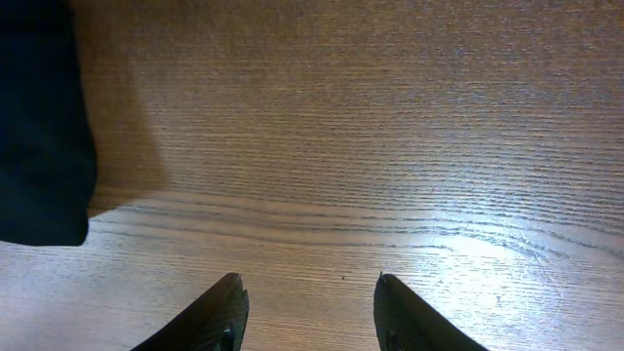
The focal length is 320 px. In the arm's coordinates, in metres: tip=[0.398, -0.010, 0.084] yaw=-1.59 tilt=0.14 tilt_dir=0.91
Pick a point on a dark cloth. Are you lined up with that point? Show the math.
Dark cloth: at (46, 141)
Going straight down, the gripper lands at: (327, 181)
Error right in the image ≈ -0.154 m
Error up in the image ≈ 0.024 m
Image right, in the arm's axes = (cos(yaw), sin(yaw)) = (cos(-1.59), sin(-1.59)) = (-0.019, -1.000)
Image up, in the arm's axes = (-sin(yaw), cos(yaw)) = (1.000, -0.019)
Move = error right × image right + error up × image up = -0.154 × (-0.019, -1.000) + 0.024 × (1.000, -0.019) = (0.027, 0.154) m
Goal = tip + move = (0.398, -0.010) + (0.027, 0.154) = (0.425, 0.144) m
Length of the move = √(0.027² + 0.154²) = 0.156 m
Lined up (within 0.02 m)? 0.156 ≥ 0.02, so no
